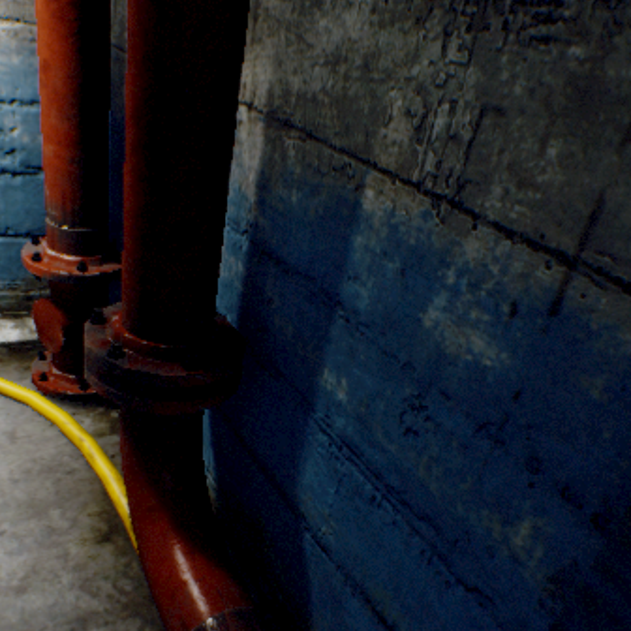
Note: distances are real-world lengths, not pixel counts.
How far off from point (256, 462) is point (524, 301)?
1.15 metres

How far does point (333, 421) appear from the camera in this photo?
1.53m

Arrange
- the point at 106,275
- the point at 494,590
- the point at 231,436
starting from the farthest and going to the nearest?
the point at 106,275
the point at 231,436
the point at 494,590

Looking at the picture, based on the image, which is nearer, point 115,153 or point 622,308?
point 622,308

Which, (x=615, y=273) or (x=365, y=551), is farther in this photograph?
(x=365, y=551)

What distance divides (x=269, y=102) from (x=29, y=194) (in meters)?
2.04

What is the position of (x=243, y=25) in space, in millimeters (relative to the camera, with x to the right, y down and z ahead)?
(-171, -650, 1495)

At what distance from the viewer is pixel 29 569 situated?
6.65 ft

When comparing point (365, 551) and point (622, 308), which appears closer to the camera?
point (622, 308)

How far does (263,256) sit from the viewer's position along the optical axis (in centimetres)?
178

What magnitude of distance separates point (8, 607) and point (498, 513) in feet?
5.62

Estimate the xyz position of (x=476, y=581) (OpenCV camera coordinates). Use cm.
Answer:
(32, 53, 115)

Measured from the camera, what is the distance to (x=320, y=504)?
5.28 feet

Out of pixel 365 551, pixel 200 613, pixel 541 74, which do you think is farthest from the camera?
pixel 200 613

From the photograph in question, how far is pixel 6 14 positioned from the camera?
2.86 metres

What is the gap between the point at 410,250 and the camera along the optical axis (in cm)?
127

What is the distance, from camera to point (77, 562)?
2101 mm

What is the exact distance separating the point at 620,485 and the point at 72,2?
95.8 inches

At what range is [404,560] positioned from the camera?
4.34ft

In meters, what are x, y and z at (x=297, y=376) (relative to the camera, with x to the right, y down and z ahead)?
(-0.05, 0.18, 1.67)

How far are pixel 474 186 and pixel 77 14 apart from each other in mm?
1934

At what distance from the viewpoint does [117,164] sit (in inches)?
114

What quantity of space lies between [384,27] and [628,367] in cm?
82
